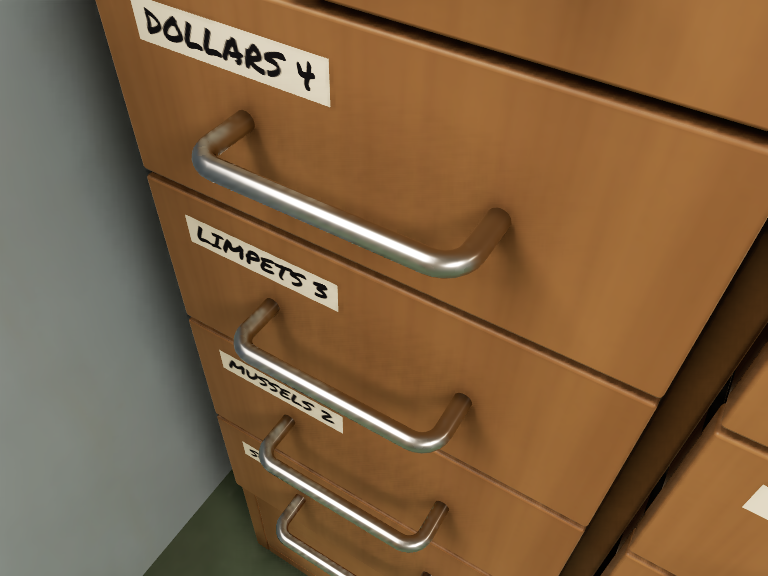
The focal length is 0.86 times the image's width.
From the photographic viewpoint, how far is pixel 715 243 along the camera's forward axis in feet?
0.680

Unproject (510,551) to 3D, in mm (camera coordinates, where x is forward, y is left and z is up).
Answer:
(412, -78, -163)

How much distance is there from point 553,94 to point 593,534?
0.927ft

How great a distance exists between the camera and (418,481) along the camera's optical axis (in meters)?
0.418

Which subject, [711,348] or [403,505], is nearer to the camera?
[711,348]

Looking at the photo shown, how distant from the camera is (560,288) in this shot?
25.3 centimetres

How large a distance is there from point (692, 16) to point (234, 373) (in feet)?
1.209

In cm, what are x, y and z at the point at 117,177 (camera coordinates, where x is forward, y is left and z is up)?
(42.4, 17.0, 7.1)

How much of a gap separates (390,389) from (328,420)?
8.1 cm

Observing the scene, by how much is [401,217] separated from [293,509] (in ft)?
1.135

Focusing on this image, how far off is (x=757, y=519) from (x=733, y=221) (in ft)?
0.485

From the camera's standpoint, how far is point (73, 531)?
1.746 ft

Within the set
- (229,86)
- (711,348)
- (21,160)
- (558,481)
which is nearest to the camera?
(711,348)

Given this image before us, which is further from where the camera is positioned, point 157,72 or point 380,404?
point 380,404

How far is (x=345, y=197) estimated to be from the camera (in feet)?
0.936

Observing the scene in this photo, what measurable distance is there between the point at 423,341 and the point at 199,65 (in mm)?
160

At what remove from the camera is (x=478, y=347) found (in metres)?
0.302

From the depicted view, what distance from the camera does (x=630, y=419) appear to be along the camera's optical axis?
279mm

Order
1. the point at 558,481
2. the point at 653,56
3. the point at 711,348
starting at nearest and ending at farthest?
the point at 653,56, the point at 711,348, the point at 558,481

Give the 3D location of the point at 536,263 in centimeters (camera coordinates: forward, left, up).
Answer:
(25.2, -5.8, 0.9)

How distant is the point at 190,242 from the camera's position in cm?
38.0

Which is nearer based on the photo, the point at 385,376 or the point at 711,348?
the point at 711,348

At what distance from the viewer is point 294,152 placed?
284 millimetres
